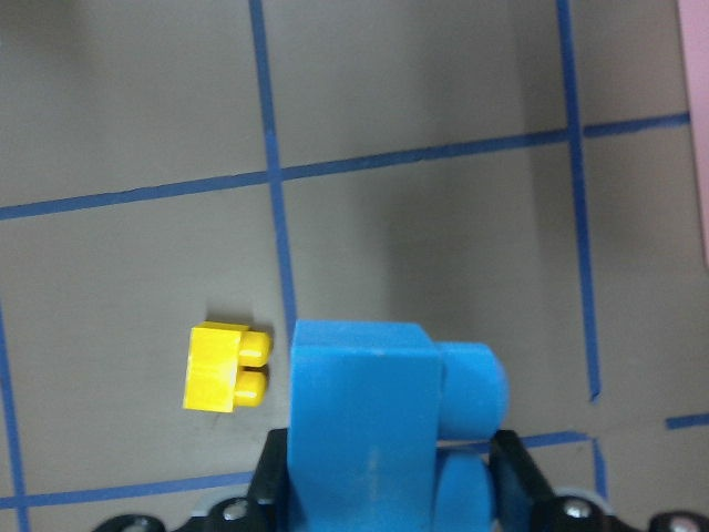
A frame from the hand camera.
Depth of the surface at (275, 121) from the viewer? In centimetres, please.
41.1 centimetres or so.
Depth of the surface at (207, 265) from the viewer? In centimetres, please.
41.6 centimetres or so.
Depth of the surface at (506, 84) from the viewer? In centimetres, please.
41.0 centimetres or so.
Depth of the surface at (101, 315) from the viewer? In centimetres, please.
41.7 centimetres or so.
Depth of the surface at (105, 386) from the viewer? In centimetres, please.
42.0 centimetres or so.
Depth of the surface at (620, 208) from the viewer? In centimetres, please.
41.4 centimetres or so.
